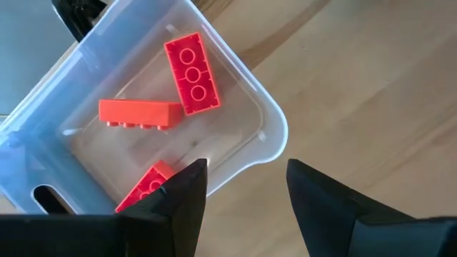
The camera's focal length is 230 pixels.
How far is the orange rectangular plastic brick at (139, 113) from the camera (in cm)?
20.0
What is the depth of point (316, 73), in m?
0.206
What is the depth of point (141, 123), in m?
0.197
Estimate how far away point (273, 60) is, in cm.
20.9
